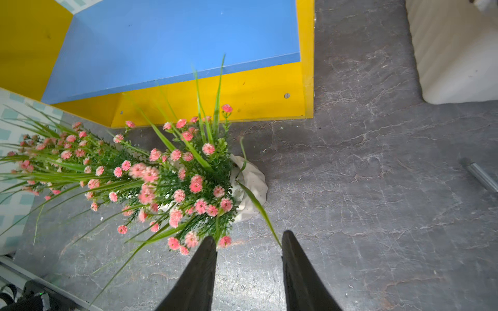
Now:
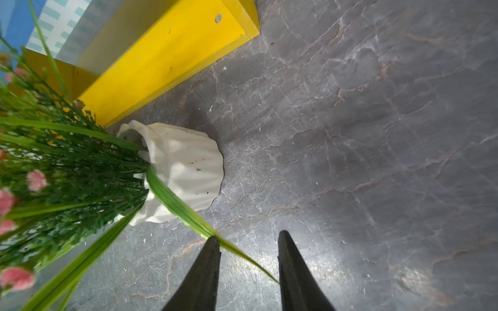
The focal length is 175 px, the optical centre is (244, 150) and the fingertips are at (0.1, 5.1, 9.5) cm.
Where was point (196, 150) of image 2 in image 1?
[260, 182]
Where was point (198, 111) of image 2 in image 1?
[253, 148]
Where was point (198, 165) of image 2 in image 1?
[261, 193]
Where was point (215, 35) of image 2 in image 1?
[281, 105]
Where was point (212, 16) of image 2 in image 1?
[282, 92]
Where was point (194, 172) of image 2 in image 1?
[259, 197]
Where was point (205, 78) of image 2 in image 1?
[264, 128]
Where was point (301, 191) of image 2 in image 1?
[320, 227]
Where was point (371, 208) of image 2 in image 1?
[361, 248]
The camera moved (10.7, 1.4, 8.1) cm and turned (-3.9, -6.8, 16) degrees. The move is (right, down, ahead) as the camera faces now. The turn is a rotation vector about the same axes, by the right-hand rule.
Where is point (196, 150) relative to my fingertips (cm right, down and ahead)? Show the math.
In image 1: (260, 182)
Lens distortion: small
With the camera's turn undone = (260, 182) rotated by (3.9, 6.8, -16) degrees = (287, 162)
Disparity in x = 287 - 196 = 91 px
Pixels from centre = 287 - 244 = 43 px
Depth = (focal length * move right - pixels from centre * move ahead) / disparity = (175 * 10.7 - 43 * 8.1) / 91 = (1872.5 - 348.3) / 91 = 1524.2 / 91 = 16.7 cm
Right of the camera = (x - centre x) * depth / focal length = (196 - 244) * 16.7 / 175 = -4.6 cm
Down from the camera = (y - centre y) * depth / focal length = (150 - 150) * 16.7 / 175 = 0.0 cm
From the fingertips = (right, down, depth) - fingertips = (-4.6, 0.0, 16.7) - (0.1, 5.1, 9.5) = (-4.7, -5.1, 7.2) cm
If I closed now, would that point be between the fingertips? no
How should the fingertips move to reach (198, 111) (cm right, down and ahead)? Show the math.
In image 1: (253, 148)
Lens distortion: small
With the camera's turn undone = (253, 148) rotated by (3.9, 6.8, -16) degrees = (271, 131)
Disparity in x = 271 - 198 = 73 px
Pixels from centre = 271 - 244 = 27 px
Depth = (focal length * move right - pixels from centre * move ahead) / disparity = (175 * 10.7 - 27 * 8.1) / 73 = (1872.5 - 218.7) / 73 = 1653.8 / 73 = 22.7 cm
Right of the camera ≈ -6.0 cm
Down from the camera ≈ -4.7 cm
From the fingertips = (right, down, depth) - fingertips = (-6.0, -4.7, 22.7) - (0.1, 5.1, 9.5) = (-6.1, -9.8, 13.2) cm
If I closed now, would that point be between the fingertips? no
